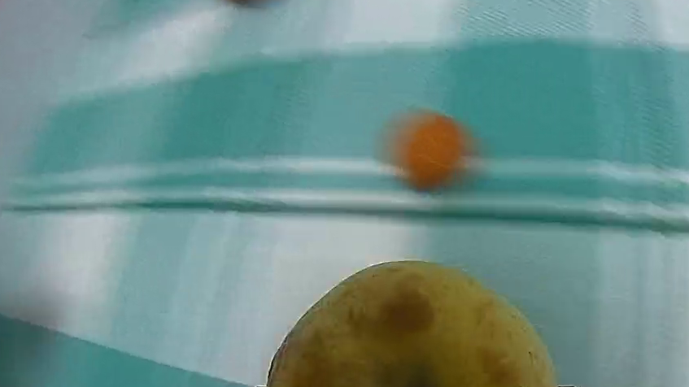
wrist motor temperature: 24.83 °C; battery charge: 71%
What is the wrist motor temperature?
24.83 °C
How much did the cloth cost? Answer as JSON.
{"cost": null, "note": "can't tell the price from a photo"}
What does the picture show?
A blurry round orange object and a yellowish-brown rounded object with darker patches are seen against a teal and white patterned cloth.
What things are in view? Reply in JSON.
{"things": ["round orange object", "yellowish rounded object with brown patches", "teal and white cloth", "dark object partly visible at the top edge"]}
will need to grip the small orange near (428,147), how wide is it
[m] Tell me briefly.
0.033 meters
